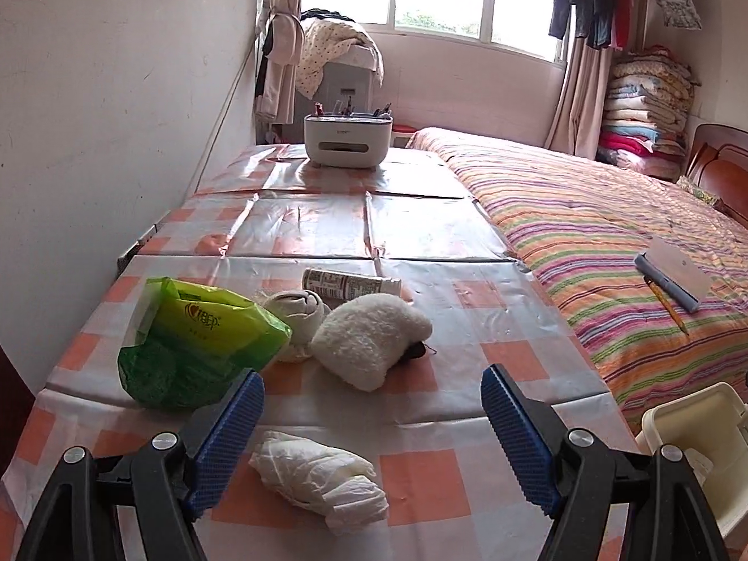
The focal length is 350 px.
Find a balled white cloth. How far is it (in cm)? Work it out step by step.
Location: (297, 313)
Edges: (291, 290), (309, 357)
Size in the image = sqrt((309 - 291)^2 + (357 - 290)^2) = 69 px
Actual size: about 6.1 cm
Depth = focal length * actual size / size in the image = 350 * 6.1 / 69 = 30.9 cm
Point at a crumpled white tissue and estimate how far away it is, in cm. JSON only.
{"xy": [319, 479], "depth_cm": 17.1}
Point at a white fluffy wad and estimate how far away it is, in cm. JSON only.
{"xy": [367, 338], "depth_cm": 26.3}
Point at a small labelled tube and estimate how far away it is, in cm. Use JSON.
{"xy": [350, 284], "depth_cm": 35.6}
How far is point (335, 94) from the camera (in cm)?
186.6
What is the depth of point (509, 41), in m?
2.18
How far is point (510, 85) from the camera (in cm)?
233.3
